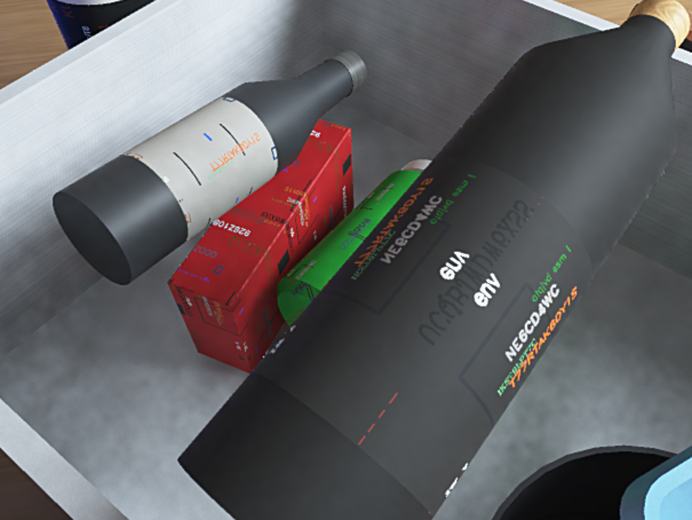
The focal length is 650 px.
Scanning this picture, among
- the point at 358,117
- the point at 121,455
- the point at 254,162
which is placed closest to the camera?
the point at 254,162

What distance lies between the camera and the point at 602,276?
1.610 feet

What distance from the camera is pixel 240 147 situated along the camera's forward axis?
38.4 centimetres

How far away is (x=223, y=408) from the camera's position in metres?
0.24

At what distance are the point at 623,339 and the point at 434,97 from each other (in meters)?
0.24

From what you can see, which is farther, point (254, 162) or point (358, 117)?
point (358, 117)

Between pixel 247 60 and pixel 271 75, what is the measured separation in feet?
0.12

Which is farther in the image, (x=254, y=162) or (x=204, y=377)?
(x=204, y=377)

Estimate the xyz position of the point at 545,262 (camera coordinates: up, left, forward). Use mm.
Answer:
(-1, -74, 239)

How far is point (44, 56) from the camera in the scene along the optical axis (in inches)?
26.98

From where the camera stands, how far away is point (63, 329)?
18.93 inches

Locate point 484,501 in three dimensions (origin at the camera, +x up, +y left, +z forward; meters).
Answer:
(-0.148, -0.085, 0.394)

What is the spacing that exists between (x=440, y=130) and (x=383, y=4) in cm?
11.5

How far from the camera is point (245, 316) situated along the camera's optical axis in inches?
16.05

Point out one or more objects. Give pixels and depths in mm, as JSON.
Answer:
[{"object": "box", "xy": [263, 251], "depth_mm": 407}, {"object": "bottle", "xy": [451, 294], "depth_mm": 227}]

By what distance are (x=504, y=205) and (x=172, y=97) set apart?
31.1 cm

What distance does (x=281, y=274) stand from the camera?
1.447 feet

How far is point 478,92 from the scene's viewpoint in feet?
1.65
